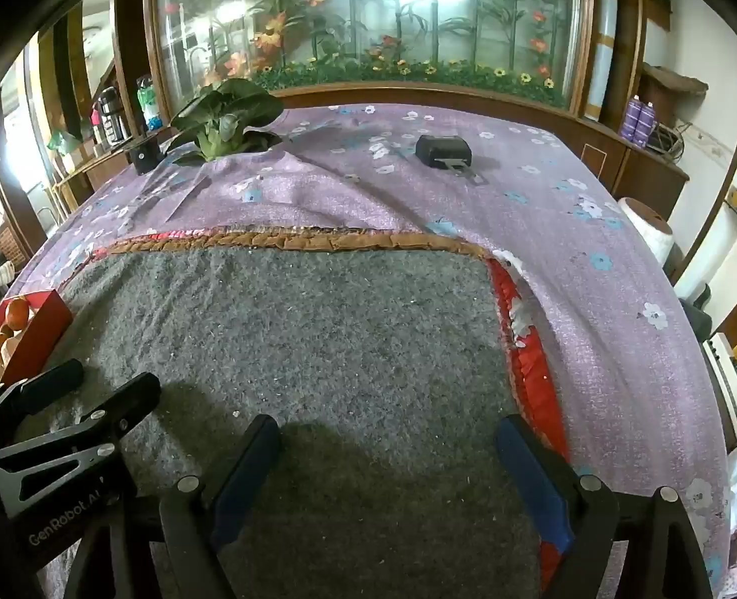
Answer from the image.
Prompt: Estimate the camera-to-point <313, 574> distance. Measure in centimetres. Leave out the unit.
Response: 7.2

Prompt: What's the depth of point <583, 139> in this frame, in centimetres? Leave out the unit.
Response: 91.1

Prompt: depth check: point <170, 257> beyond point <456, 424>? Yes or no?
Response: Yes

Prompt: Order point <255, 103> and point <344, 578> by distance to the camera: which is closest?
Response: point <344, 578>

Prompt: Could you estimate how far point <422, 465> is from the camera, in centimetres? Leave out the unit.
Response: 9.9

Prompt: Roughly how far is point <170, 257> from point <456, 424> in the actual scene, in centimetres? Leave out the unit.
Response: 21.4

